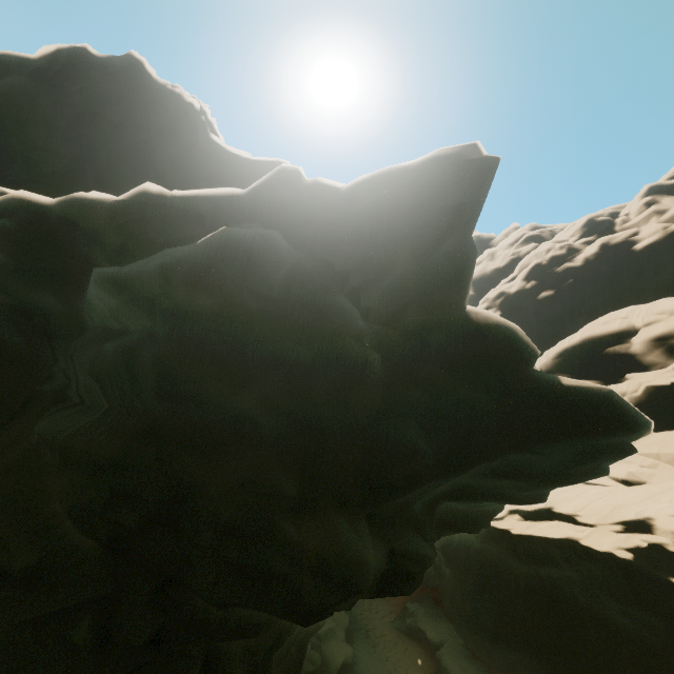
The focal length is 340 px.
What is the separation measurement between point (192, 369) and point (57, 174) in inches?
1379

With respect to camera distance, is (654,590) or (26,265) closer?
(26,265)

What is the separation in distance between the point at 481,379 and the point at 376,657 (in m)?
23.2

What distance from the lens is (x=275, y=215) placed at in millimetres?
6676

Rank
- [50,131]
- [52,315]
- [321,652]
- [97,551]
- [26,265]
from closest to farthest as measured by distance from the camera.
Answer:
[97,551] → [26,265] → [52,315] → [321,652] → [50,131]

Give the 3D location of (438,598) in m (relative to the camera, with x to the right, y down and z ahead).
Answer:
(7.48, 19.26, 24.80)

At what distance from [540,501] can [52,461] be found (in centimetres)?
907

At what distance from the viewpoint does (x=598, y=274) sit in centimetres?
4031

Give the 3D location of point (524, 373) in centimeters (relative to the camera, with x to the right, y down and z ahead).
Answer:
(307, 59, 550)

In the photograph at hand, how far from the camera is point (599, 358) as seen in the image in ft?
83.8

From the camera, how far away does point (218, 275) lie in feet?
14.4

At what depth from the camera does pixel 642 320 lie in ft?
79.2

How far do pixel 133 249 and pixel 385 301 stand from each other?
5147mm

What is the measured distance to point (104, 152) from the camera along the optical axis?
29391 mm

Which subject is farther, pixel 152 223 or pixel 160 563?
pixel 152 223

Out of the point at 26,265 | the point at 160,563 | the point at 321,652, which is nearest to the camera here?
the point at 160,563

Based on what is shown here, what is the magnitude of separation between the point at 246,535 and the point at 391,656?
23490 millimetres

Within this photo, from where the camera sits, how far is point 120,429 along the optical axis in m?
5.17

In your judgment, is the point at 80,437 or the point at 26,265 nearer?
the point at 80,437

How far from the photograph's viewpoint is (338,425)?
487 cm

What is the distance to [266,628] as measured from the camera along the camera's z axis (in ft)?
15.4

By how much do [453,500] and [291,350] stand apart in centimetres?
433

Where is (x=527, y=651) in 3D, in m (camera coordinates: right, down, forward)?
(9.07, 15.00, 16.08)
